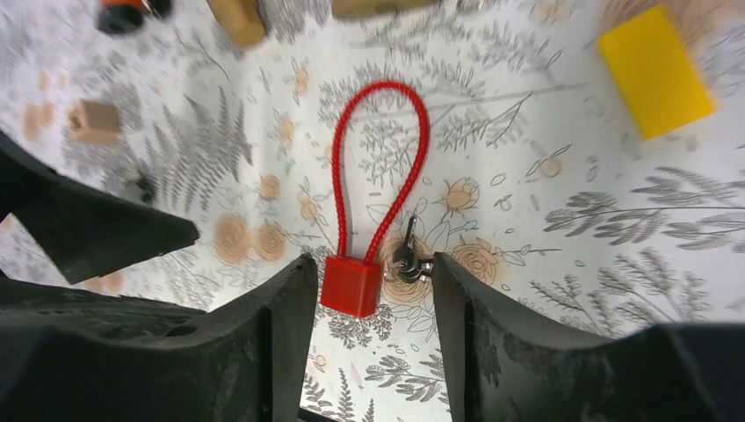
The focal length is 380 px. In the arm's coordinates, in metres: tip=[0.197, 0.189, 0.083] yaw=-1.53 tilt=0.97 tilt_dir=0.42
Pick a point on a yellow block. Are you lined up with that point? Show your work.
Yellow block: pixel (642, 48)
Where the gripper would land if lowered vertically: (440, 247)
Gap right in the image ≈ 0.095 m
Gap up in the image ≈ 0.088 m
Image right, in the arm's axes = (cos(yaw), sin(yaw)) = (cos(-1.53), sin(-1.53)) = (0.041, -0.999)
Image up, in the arm's axes = (-sin(yaw), cos(yaw)) = (0.999, 0.041)
Move = gap right × image right + gap up × image up = 0.095 × (0.041, -0.999) + 0.088 × (0.999, 0.041) = (0.092, -0.091) m
New position = tip + move = (0.197, 0.189) + (0.092, -0.091) = (0.289, 0.098) m
Distance to move = √(0.092² + (-0.091)²) = 0.129 m
Lined up (within 0.02 m)? 0.129 ≥ 0.02, so no
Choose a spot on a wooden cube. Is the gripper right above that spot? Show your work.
Wooden cube: pixel (94, 127)
Where the gripper would land if lowered vertically: (440, 247)
Gap right in the image ≈ -0.315 m
Gap up in the image ≈ 0.101 m
Image right, in the arm's axes = (cos(yaw), sin(yaw)) = (cos(-1.53), sin(-1.53)) = (0.041, -0.999)
Image up, in the arm's axes = (-sin(yaw), cos(yaw)) = (0.999, 0.041)
Move = gap right × image right + gap up × image up = -0.315 × (0.041, -0.999) + 0.101 × (0.999, 0.041) = (0.088, 0.319) m
New position = tip + move = (0.197, 0.189) + (0.088, 0.319) = (0.285, 0.508) m
Distance to move = √(0.088² + 0.319²) = 0.331 m
Lined up (within 0.02 m)? 0.331 ≥ 0.02, so no
